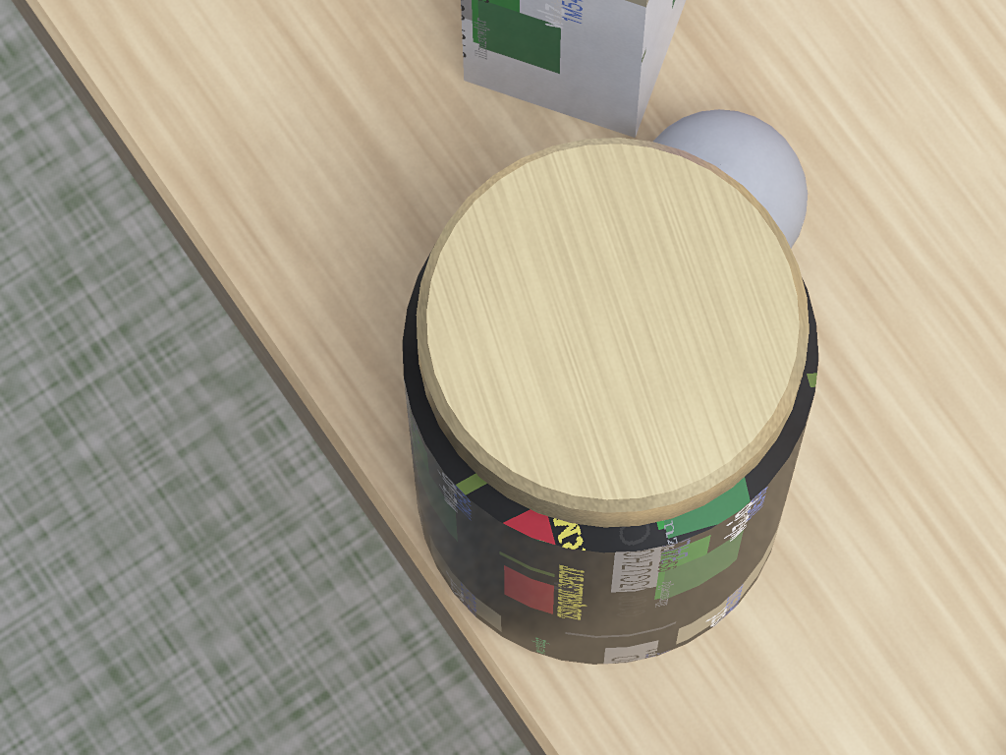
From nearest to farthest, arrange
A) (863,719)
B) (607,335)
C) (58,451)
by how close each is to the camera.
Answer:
1. (607,335)
2. (863,719)
3. (58,451)

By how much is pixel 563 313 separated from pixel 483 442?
2.9cm

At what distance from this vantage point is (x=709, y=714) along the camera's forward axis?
0.81 m

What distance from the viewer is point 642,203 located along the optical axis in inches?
27.73

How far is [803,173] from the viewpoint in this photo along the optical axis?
2.672 feet

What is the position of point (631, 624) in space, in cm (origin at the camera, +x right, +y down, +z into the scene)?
(2.7, 5.1, 76.7)

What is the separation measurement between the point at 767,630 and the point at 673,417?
131 millimetres

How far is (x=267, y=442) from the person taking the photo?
5.361 feet

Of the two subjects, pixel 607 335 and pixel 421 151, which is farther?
pixel 421 151

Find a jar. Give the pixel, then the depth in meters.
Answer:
[606,397], 0.693 meters

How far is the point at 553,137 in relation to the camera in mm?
844

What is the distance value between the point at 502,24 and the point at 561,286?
12.2 cm

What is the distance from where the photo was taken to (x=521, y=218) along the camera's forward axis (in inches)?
27.70

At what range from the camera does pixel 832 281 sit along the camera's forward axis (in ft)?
2.73

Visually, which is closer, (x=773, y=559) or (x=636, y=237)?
(x=636, y=237)

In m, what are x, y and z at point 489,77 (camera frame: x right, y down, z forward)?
(-0.003, -0.068, 0.839)

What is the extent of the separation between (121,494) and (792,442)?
944mm

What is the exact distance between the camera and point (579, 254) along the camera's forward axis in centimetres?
70.1
